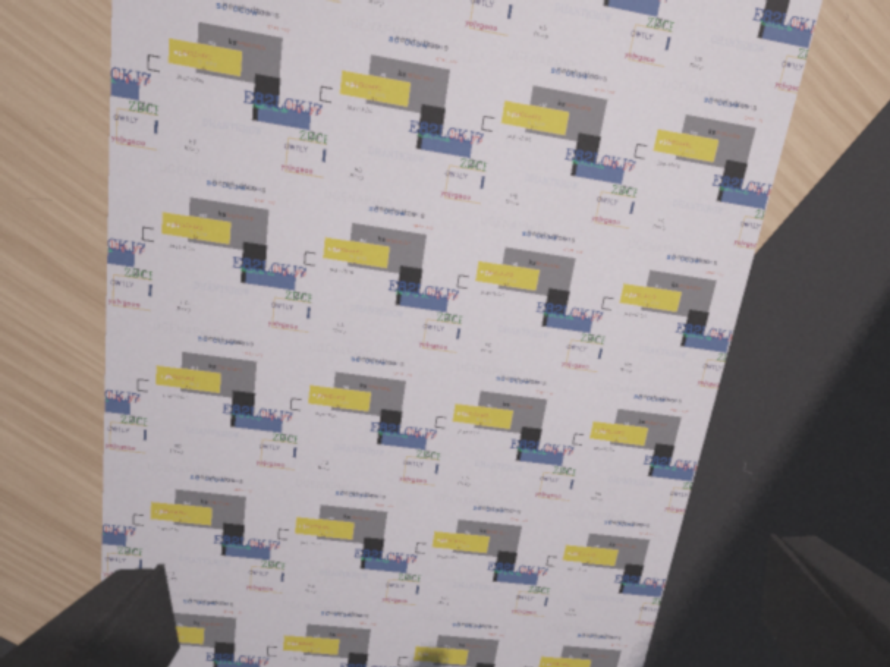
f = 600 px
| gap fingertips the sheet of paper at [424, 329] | 11.0 cm |
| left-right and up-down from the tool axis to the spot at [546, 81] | Right by 2.6 cm, then up by 10.3 cm |
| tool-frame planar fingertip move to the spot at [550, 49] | Right by 2.7 cm, then up by 11.2 cm |
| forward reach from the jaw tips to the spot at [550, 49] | 10.9 cm |
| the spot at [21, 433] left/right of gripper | Left |
